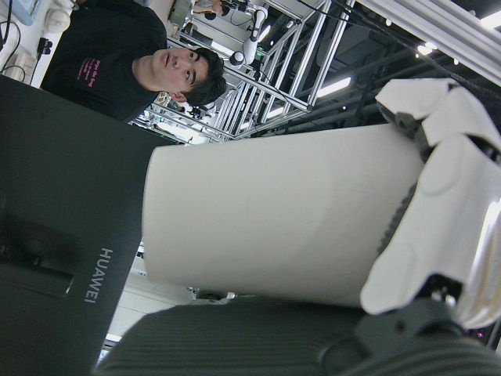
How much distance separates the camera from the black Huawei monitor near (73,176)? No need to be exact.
Approximately 60 centimetres.
